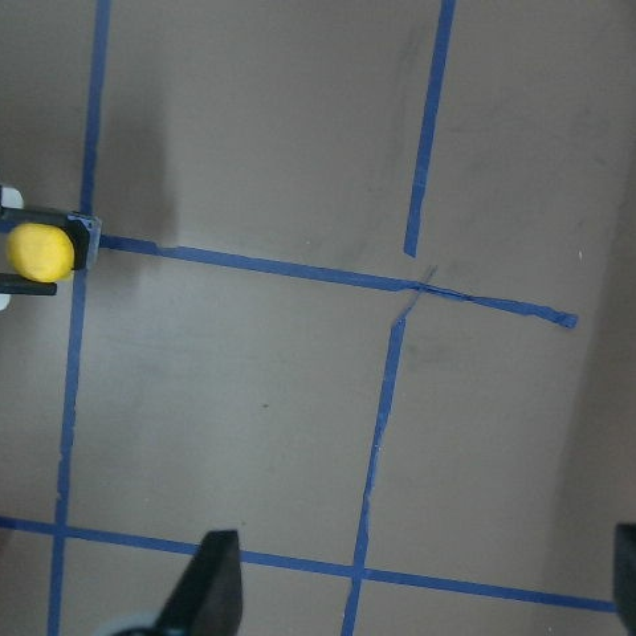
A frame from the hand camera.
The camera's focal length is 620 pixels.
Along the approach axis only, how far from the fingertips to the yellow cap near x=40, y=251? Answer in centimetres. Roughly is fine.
Close to 22 centimetres.
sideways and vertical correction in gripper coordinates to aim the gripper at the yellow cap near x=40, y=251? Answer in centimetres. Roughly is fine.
It's 22 centimetres left and 8 centimetres up.
